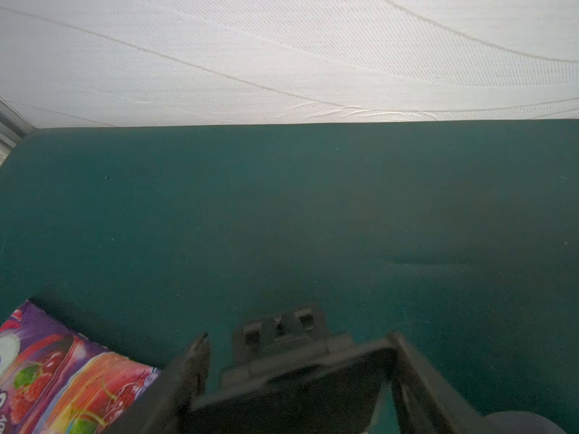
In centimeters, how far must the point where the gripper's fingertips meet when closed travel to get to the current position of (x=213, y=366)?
12.2

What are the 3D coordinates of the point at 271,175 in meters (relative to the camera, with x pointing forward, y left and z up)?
(0.265, 0.019, 0.043)

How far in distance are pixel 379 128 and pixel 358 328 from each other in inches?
8.36

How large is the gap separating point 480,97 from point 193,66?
1.068 ft

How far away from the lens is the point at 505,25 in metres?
0.21

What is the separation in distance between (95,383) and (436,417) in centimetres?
19.6

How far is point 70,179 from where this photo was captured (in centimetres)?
27.4

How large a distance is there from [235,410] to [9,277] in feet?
0.92

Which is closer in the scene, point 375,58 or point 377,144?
point 375,58

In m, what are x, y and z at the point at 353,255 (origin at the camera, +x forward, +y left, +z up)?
(0.220, -0.058, -0.032)

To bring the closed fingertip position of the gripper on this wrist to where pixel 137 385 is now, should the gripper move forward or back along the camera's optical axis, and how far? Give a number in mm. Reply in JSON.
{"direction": "forward", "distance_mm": 69}

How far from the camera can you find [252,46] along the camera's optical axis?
9.18 inches

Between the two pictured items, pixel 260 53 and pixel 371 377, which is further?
pixel 260 53

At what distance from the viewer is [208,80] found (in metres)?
0.26

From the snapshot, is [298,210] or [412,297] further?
[298,210]

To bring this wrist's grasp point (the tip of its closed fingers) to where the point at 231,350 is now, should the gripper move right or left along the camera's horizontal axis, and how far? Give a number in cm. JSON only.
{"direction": "left", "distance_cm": 4.6}

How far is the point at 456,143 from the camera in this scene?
0.894ft

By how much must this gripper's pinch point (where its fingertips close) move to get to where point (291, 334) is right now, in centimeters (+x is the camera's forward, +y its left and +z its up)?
(0.2, 0.1, 0.4)

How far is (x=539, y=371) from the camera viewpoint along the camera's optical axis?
175 millimetres

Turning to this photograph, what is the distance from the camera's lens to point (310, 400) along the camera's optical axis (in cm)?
7.7

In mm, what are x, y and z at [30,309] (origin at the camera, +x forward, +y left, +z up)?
(195, 198, -66)

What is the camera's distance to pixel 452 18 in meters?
0.21

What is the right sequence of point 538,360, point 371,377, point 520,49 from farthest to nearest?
point 520,49 > point 538,360 > point 371,377

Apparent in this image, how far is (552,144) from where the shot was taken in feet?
0.87

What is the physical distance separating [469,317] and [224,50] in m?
0.31

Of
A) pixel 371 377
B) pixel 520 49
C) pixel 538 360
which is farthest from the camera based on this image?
pixel 520 49

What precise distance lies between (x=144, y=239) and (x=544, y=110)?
0.48 meters
